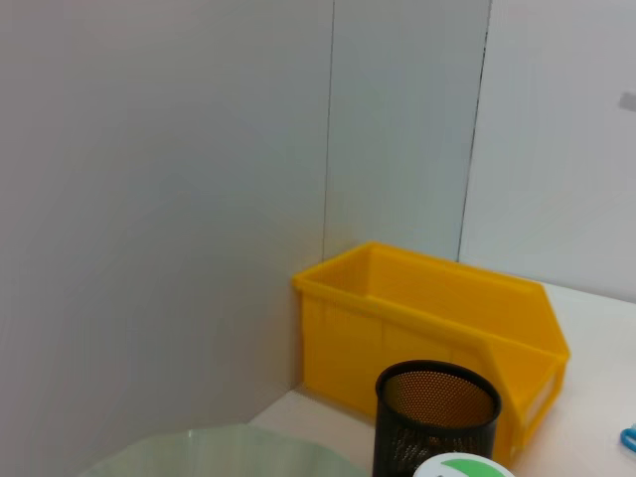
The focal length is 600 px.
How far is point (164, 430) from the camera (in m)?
0.455
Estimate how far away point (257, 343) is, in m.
0.534
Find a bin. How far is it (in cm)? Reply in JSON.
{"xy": [427, 318], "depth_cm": 48.2}
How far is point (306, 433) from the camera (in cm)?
53.4
